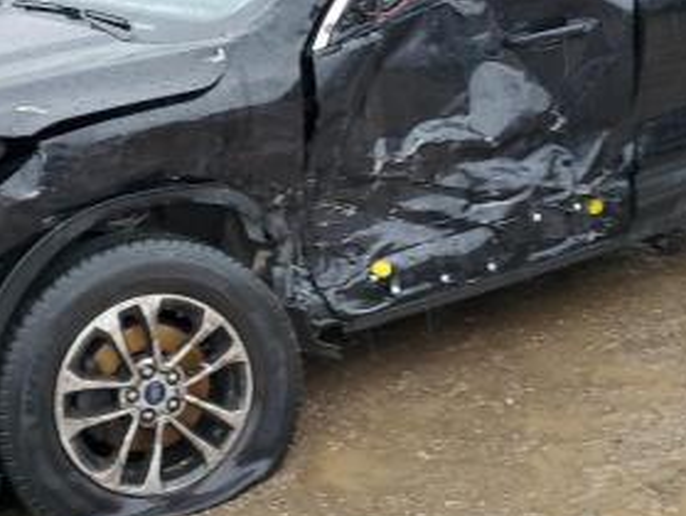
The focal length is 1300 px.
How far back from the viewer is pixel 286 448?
3511 mm

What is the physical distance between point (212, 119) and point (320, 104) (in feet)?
1.07

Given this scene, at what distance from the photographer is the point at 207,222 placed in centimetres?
343

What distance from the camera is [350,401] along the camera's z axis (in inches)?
155

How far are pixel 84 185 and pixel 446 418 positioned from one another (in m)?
1.33

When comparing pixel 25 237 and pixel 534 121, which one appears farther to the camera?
pixel 534 121

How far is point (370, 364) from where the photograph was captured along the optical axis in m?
4.18

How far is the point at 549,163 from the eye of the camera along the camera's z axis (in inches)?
153

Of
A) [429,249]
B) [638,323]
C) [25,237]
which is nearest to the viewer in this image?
[25,237]

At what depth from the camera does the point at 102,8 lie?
372 cm

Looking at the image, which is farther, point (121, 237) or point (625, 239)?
point (625, 239)

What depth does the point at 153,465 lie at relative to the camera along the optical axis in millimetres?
3293

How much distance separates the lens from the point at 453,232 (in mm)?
3740

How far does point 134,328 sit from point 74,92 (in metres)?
0.60

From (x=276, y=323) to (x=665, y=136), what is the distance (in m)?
1.50

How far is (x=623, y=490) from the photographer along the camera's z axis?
133 inches

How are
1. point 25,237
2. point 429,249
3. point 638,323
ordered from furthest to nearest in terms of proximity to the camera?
point 638,323 → point 429,249 → point 25,237

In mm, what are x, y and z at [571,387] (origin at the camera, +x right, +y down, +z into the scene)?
(680, 383, 3943)

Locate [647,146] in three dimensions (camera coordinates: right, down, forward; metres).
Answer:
(0.95, -0.35, 4.09)

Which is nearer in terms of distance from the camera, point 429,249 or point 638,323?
point 429,249

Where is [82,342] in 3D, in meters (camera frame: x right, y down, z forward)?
(-0.63, 0.20, 3.10)

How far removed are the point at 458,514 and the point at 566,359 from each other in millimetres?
968

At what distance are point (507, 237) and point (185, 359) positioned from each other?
1.09 metres
